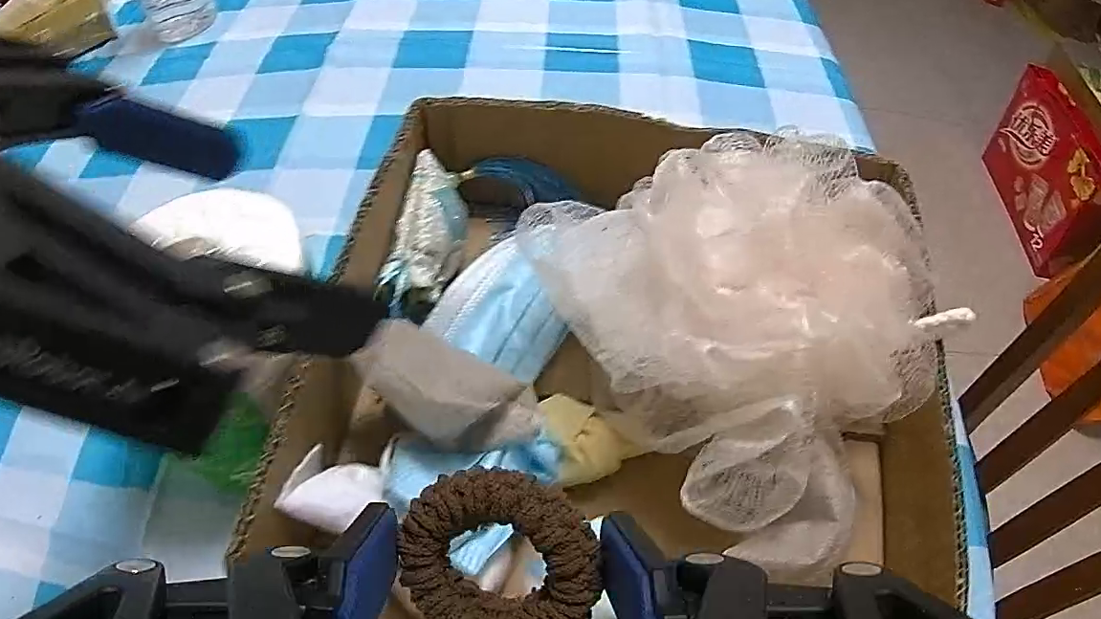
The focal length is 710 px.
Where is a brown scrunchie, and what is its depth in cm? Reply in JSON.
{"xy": [479, 496], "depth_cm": 14.3}
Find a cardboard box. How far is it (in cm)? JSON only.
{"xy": [602, 150], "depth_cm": 34.5}
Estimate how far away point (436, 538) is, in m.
0.143
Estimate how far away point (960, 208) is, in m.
1.444
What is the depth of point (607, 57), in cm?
49.0
